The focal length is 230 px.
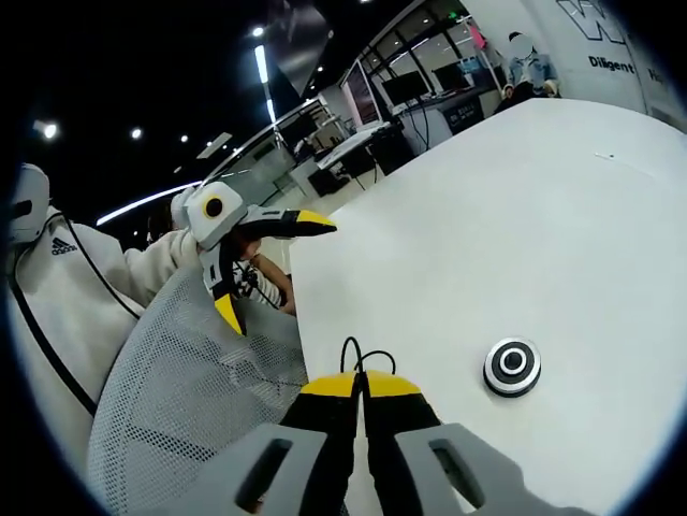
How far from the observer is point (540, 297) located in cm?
14.4

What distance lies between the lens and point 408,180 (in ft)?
1.559

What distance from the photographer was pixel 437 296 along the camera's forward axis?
215 mm

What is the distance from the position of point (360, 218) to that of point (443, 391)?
36.7 centimetres

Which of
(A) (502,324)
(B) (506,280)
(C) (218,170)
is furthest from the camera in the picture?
(C) (218,170)

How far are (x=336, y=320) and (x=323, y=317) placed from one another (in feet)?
0.086

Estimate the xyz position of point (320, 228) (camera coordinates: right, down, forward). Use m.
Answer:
(-0.038, -0.040, 0.255)

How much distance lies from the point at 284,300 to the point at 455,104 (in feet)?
6.786

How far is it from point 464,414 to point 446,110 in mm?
2159

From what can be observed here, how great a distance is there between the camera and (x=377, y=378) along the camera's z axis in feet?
0.317

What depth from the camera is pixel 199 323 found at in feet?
0.714

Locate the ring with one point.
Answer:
[494,369]

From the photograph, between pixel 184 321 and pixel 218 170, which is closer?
pixel 184 321

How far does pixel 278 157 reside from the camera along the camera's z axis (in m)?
4.765

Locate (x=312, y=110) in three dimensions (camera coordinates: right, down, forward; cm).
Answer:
(-99.1, -368.3, 451.9)

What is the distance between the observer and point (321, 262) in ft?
1.321

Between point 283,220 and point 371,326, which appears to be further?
point 283,220

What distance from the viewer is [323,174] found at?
3.637 m
